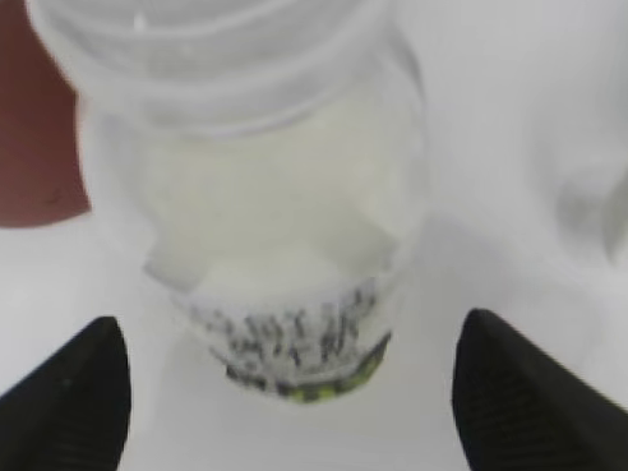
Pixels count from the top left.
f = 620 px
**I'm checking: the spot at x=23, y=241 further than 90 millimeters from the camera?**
yes

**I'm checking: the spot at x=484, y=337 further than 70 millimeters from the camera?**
yes

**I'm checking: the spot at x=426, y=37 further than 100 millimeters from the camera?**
yes

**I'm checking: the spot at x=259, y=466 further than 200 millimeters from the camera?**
no

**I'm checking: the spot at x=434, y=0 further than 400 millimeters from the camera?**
no

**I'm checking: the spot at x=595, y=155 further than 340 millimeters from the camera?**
no

